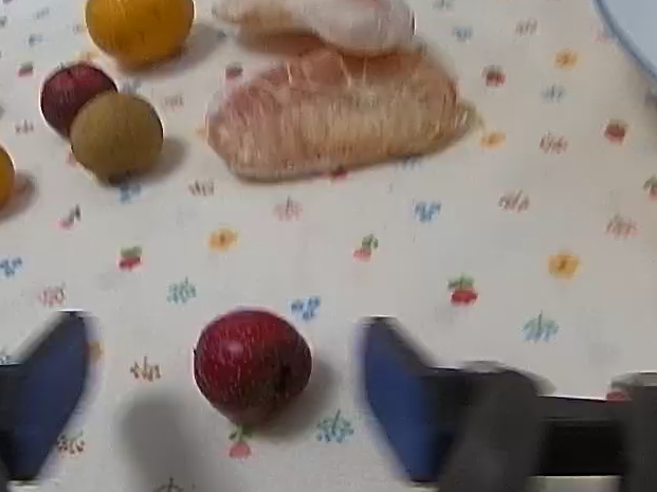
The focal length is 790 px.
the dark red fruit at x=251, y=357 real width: 2.4 centimetres
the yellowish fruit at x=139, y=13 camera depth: 27.3 centimetres
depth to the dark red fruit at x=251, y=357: 15.5 centimetres
